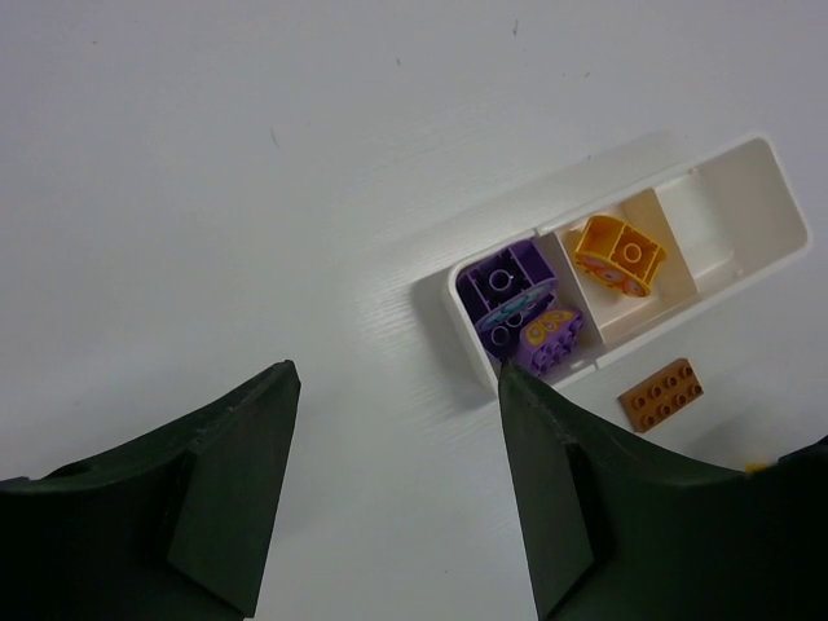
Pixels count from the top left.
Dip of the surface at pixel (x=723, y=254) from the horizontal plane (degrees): 2
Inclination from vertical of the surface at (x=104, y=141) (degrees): 90
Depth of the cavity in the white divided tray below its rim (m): 0.06
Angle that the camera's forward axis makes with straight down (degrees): 12
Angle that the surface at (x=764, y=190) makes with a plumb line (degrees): 7
